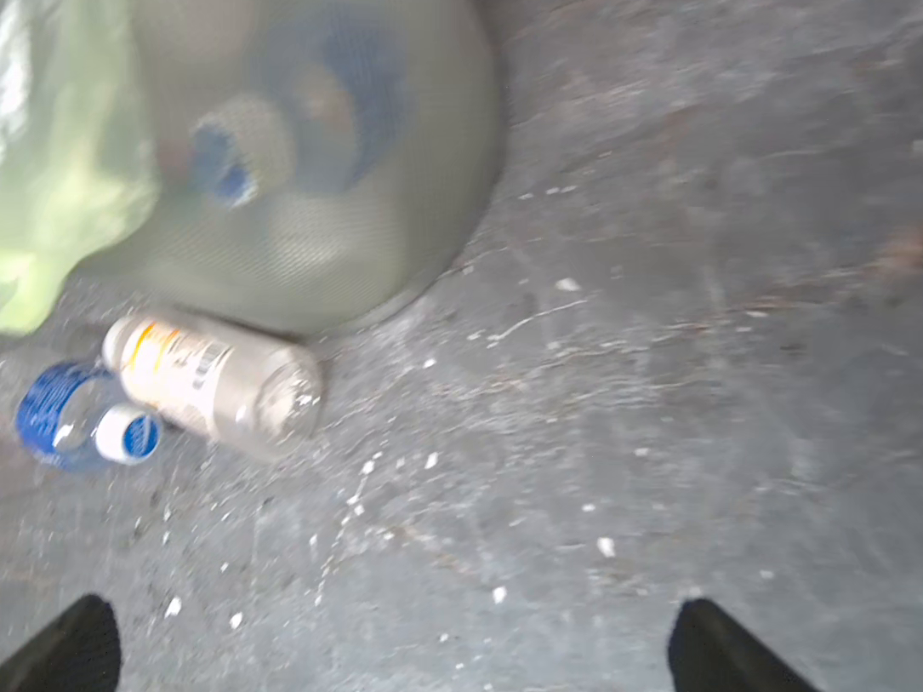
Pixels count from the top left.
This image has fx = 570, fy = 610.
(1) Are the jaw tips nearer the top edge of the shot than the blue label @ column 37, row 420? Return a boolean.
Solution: False
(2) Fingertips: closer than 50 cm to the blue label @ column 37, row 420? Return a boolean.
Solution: True
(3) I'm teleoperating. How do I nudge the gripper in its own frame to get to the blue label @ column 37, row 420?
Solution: 21.5 cm to the left, 13.5 cm down, 22.2 cm forward
